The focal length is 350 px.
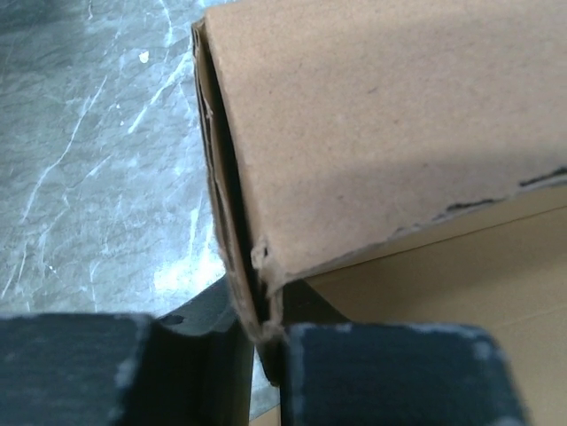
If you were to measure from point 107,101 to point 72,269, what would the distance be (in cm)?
13.5

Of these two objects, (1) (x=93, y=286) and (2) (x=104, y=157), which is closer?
(1) (x=93, y=286)

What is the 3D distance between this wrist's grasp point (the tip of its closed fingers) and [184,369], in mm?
104

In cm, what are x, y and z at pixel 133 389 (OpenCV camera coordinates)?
(-1.3, 1.6, 3.1)

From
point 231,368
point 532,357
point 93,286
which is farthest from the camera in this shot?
point 93,286

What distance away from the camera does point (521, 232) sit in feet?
0.761

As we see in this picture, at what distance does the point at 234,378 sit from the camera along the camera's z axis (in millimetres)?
67

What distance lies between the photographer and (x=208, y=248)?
246 millimetres

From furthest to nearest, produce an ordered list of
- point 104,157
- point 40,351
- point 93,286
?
point 104,157 → point 93,286 → point 40,351

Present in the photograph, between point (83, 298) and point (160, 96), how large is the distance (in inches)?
6.44

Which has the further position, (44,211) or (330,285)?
(44,211)

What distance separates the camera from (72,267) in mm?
248

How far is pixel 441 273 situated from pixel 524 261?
0.184ft

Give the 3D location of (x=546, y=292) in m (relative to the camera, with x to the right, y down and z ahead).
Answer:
(0.171, 0.050, 0.222)

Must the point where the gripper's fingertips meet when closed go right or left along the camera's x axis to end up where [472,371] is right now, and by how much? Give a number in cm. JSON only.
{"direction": "right", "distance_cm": 2.3}

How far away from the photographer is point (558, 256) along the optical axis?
8.95 inches

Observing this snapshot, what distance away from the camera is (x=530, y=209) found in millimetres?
235

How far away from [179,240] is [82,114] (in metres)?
0.135

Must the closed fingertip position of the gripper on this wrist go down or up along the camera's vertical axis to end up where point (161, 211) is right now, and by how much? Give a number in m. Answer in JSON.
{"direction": "up", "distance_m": 0.020}

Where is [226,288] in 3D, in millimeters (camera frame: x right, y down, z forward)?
(-16, 21, 99)

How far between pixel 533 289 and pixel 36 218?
0.353 meters

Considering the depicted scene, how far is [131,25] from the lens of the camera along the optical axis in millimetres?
295

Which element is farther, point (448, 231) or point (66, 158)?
point (66, 158)

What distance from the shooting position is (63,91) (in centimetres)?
28.3

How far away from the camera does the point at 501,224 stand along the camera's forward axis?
23.5cm

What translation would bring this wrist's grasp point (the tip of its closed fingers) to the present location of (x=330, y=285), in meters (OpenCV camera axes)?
(0.038, 0.029, 0.081)

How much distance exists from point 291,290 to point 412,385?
0.218 ft
